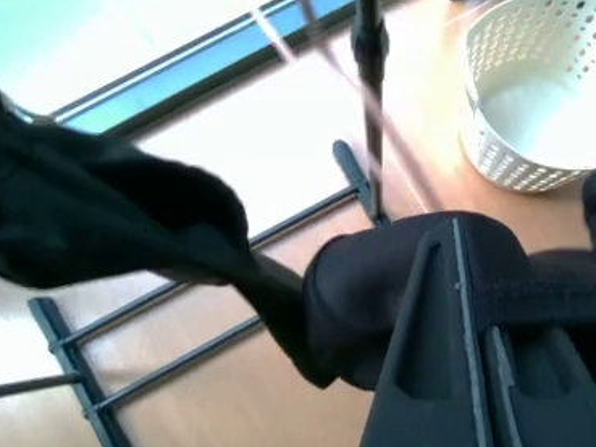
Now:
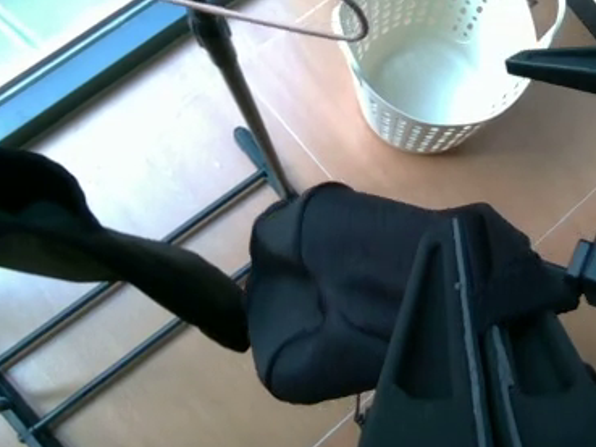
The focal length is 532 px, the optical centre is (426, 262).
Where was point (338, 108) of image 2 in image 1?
[439, 135]
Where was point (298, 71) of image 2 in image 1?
[404, 93]
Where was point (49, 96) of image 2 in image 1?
[168, 88]
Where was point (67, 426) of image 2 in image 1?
[128, 409]
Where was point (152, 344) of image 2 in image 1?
[221, 343]
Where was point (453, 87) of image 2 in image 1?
[557, 130]
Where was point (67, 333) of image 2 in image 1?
[144, 317]
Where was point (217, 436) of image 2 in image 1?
[268, 446]
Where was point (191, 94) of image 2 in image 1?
[298, 102]
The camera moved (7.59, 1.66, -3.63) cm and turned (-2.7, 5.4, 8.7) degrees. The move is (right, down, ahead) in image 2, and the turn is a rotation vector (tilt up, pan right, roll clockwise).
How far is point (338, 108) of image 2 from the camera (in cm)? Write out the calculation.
In image 1: (439, 135)
Lens distortion: small
Corrected for the turn = (439, 135) rotated by (2.7, -5.4, -8.7) degrees = (367, 111)
Parallax in x = 367 − 338 = 29 px
Pixels from centre = 367 − 426 = -59 px
Depth = (focal length × move right − pixels from centre × move ahead) / parallax = (532 × 7.59 − (-59) × (-3.63)) / 29 = (4037.88 − 214.17) / 29 = 3823.71 / 29 = 131.9 cm
